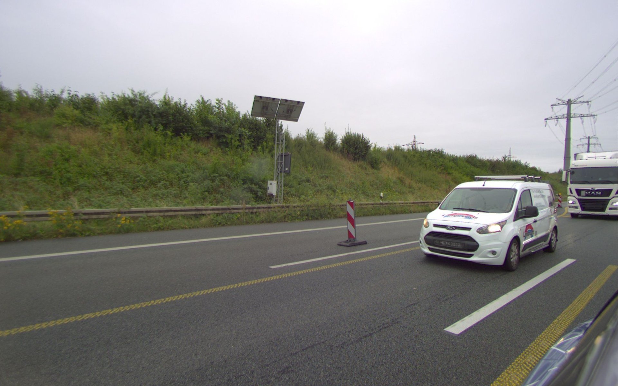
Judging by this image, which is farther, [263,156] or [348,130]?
[348,130]

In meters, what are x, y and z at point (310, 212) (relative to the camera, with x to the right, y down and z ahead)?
(0.30, 1.12, 16.19)

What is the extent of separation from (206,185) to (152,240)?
809cm

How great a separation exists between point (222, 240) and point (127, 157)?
11.0 m

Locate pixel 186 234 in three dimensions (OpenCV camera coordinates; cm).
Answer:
(-377, 138, 1016)

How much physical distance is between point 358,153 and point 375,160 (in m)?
2.10

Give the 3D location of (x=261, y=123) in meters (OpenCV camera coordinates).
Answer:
(-3.49, -5.06, 25.48)

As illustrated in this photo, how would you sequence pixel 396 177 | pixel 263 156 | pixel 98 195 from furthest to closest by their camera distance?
1. pixel 396 177
2. pixel 263 156
3. pixel 98 195

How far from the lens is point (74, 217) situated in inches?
397

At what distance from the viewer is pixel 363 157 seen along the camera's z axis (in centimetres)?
3484

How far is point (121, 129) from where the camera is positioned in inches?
736

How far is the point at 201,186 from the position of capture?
16.8m

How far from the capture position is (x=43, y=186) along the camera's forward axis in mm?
13354

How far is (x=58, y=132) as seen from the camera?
656 inches

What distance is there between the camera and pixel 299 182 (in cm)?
2246

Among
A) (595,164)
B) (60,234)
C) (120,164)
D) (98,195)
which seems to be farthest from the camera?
(595,164)

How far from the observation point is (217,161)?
18620 millimetres

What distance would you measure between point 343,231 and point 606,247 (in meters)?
7.24

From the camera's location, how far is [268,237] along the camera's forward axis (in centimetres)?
984

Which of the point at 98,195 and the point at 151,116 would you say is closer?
the point at 98,195

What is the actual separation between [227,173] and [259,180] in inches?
79.0

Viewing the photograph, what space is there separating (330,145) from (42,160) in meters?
23.3
